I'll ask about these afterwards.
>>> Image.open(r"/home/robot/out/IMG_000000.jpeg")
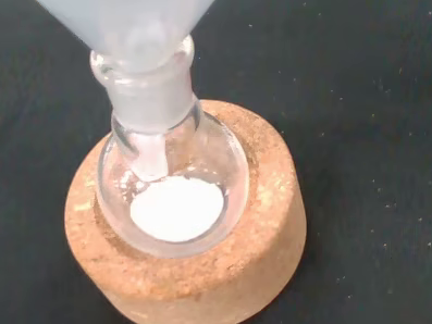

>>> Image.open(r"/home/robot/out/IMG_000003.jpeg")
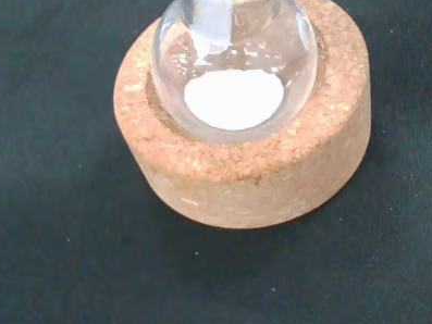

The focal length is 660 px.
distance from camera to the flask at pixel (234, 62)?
19.1 centimeters
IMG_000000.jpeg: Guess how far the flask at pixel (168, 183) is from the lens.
20.5 centimeters
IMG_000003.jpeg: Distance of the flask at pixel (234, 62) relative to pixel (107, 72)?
8.3 centimeters
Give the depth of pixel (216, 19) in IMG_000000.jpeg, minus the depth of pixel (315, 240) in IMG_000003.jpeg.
11.1 centimeters
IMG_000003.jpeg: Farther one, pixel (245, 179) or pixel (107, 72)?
pixel (107, 72)
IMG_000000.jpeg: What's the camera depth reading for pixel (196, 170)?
20.5 centimeters
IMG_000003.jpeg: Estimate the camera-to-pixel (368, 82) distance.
19.6 centimeters
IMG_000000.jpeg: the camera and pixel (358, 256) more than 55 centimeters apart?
no
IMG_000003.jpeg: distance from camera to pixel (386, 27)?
24.2 centimeters
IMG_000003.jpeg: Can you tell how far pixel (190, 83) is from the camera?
19.5 centimeters
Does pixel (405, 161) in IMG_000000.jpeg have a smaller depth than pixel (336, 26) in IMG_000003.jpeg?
no
